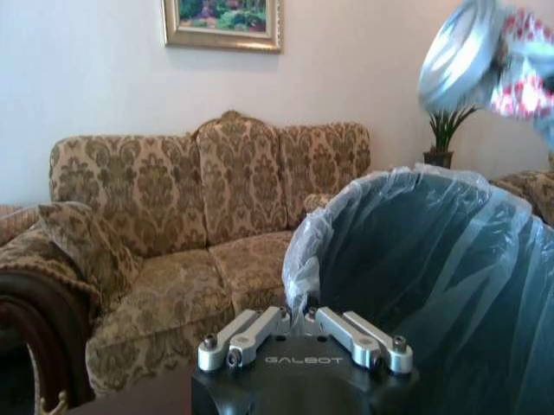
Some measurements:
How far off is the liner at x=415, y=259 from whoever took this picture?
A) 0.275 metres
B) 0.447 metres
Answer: A
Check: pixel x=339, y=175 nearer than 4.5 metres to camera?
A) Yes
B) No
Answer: A
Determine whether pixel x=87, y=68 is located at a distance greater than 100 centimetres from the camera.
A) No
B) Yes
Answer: B
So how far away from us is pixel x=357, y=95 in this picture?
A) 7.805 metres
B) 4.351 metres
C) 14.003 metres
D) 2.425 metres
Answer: D
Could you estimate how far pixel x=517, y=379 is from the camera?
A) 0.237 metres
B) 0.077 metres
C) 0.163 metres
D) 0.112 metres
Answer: A
